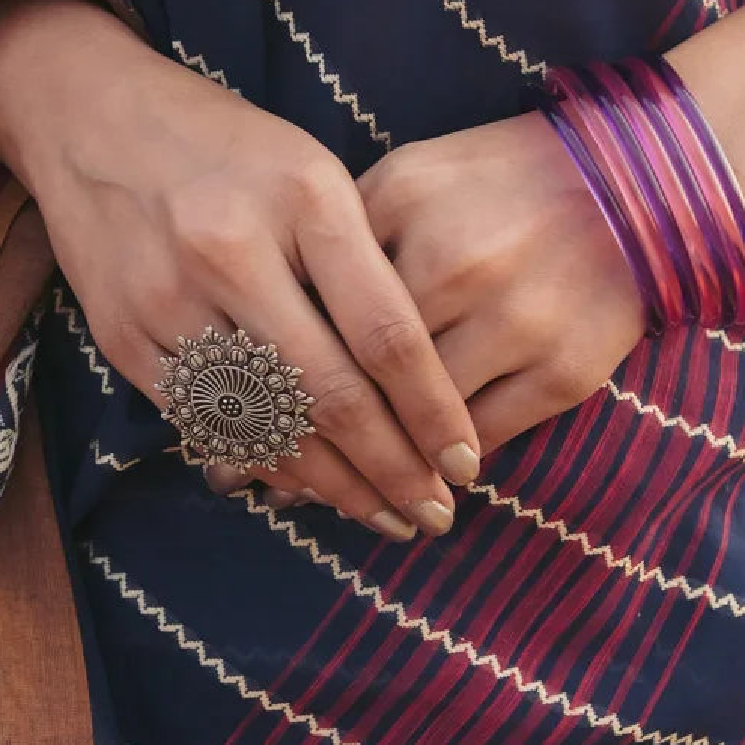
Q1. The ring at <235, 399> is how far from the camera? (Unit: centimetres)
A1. 58.0 cm

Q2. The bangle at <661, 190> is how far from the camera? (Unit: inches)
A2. 23.1 in

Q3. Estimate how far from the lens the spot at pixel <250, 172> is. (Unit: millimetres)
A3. 583 mm

